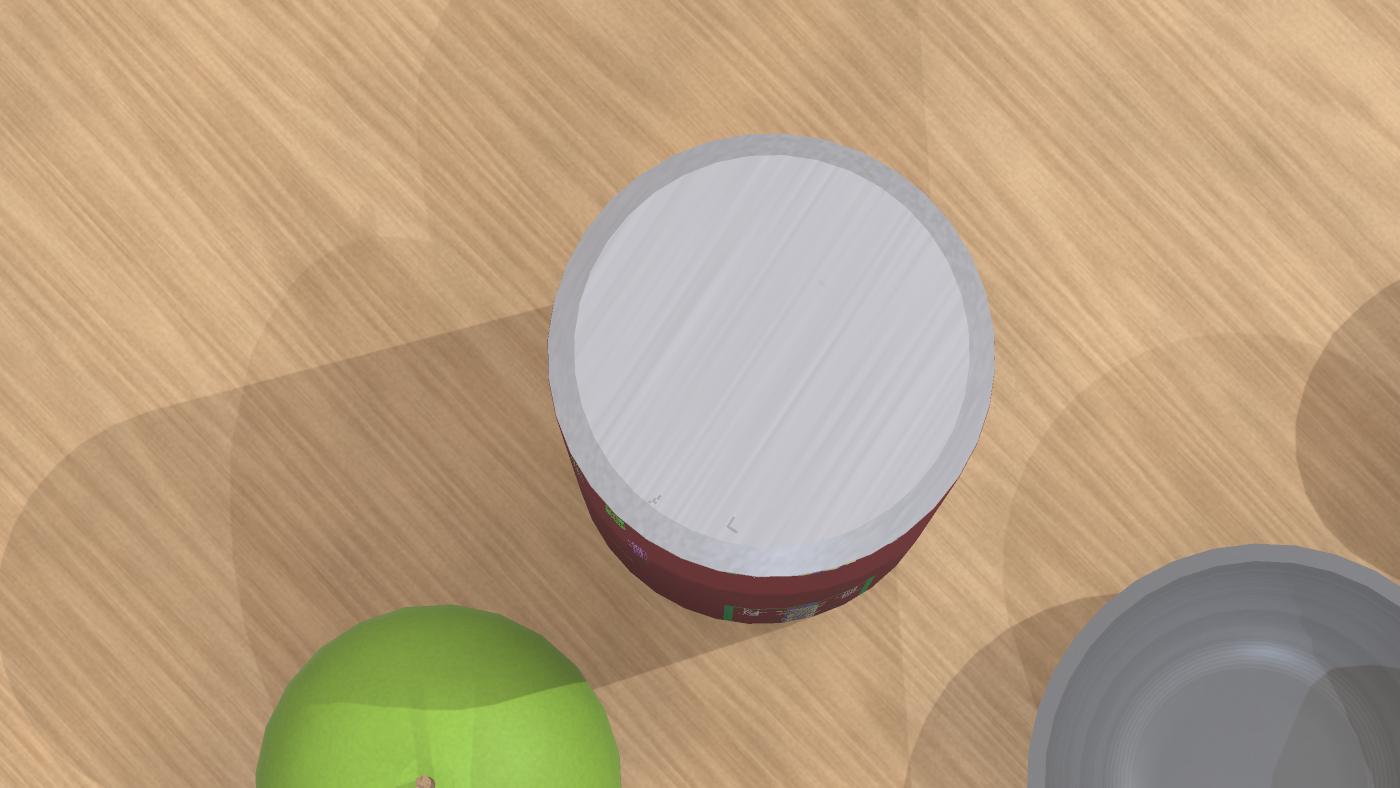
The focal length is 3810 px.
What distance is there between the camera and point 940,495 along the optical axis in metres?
0.56

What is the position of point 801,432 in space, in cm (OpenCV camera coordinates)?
(1.5, 0.6, 55.6)

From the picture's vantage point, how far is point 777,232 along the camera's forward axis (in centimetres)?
55.9

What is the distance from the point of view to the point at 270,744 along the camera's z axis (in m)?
0.63

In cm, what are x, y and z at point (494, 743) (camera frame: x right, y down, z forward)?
(-3.3, 5.7, 61.7)

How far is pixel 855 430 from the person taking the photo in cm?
55.6

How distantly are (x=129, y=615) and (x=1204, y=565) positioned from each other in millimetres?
189

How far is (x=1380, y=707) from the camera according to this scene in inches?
26.18

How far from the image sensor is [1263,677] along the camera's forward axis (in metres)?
0.67

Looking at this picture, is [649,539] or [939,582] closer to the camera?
[649,539]

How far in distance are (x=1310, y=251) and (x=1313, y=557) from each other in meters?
0.06

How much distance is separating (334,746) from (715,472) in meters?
0.10

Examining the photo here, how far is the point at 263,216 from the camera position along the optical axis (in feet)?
2.24

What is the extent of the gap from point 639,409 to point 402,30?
0.15 metres

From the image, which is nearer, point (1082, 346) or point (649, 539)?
point (649, 539)

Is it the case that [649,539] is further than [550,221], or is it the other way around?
[550,221]

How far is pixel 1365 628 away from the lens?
25.93 inches

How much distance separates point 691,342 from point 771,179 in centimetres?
2.7

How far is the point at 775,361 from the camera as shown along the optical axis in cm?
55.7

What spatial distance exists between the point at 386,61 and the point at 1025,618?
15.2cm

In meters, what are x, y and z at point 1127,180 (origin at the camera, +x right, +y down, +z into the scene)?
(0.077, -0.038, 0.684)
